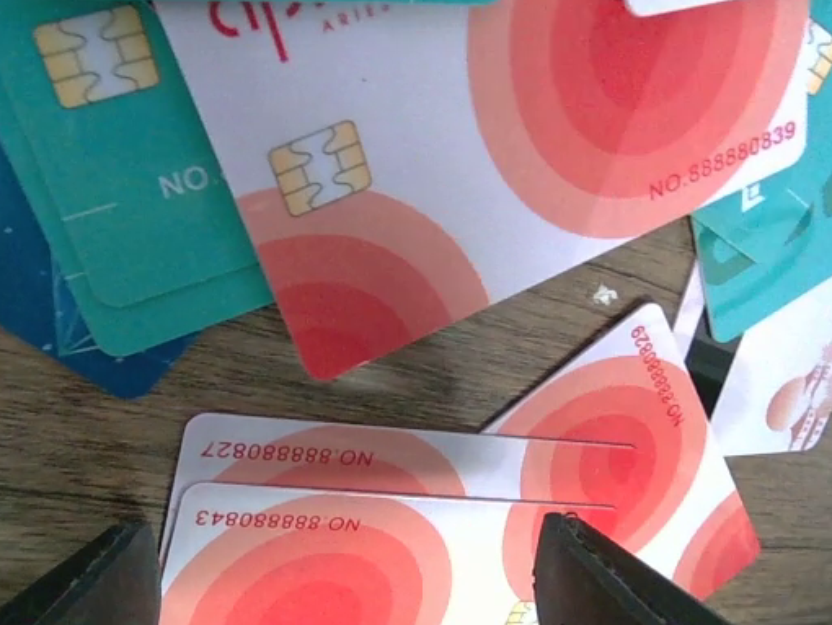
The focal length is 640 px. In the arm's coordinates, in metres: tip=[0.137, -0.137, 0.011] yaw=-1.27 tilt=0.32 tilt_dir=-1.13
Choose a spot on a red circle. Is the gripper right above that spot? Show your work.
Red circle: pixel (354, 612)
Spot straight below the gripper: (332, 523)
Gap right in the image ~ 0.004 m
Gap up in the image ~ -0.021 m
Image right, in the arm's axes = (cos(yaw), sin(yaw)) = (cos(-1.27), sin(-1.27)) = (0.296, -0.955)
Image up, in the arm's axes = (-sin(yaw), cos(yaw)) = (0.955, 0.296)
Move = gap right * image right + gap up * image up = 0.004 * (0.296, -0.955) + (-0.021) * (0.955, 0.296) = (-0.019, -0.010) m
Target = tip + move = (0.137, -0.137) + (-0.019, -0.010) = (0.118, -0.147) m
Distance to move = sqrt((-0.019)**2 + (-0.010)**2) = 0.021 m
Lined up (within 0.02 m)? 0.021 >= 0.02, so no
